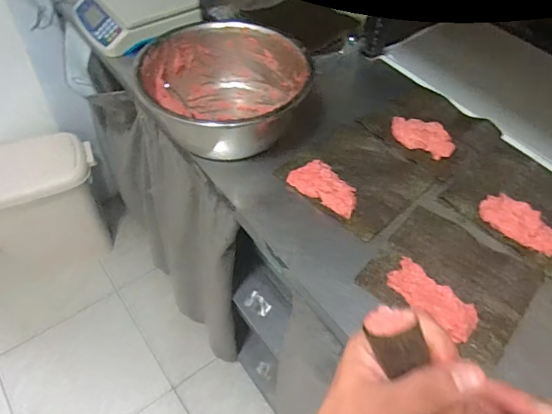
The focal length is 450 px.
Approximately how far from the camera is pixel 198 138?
29.06 inches

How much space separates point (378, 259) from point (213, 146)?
12.77 inches

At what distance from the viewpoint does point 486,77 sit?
3.323ft

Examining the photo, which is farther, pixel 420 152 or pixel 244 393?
pixel 244 393

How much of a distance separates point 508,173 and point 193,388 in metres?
1.028

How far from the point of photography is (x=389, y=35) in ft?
3.363

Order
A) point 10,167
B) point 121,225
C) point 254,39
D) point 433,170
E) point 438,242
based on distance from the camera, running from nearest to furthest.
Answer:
point 438,242
point 433,170
point 254,39
point 10,167
point 121,225

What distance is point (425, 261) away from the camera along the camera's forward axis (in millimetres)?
652

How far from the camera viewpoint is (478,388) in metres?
0.245

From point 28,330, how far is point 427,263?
1293 mm

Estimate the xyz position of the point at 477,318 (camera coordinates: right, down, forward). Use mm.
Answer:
(262, 144, 590)

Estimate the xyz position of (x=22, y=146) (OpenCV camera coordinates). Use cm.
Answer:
(-72.3, -17.2, 129.0)

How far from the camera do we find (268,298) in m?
1.007

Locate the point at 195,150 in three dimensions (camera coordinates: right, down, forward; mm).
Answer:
(-136, -96, 764)

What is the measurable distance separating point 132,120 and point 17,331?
0.808 meters

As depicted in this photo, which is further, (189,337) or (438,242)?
(189,337)

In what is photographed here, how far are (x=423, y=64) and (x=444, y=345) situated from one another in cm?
90.0

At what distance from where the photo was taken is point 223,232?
2.727 ft

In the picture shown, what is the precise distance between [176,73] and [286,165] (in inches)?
10.73

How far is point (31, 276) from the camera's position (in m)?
1.492

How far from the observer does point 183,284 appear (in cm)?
119.8

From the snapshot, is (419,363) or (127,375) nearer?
(419,363)

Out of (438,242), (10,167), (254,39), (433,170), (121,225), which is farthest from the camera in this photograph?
(121,225)
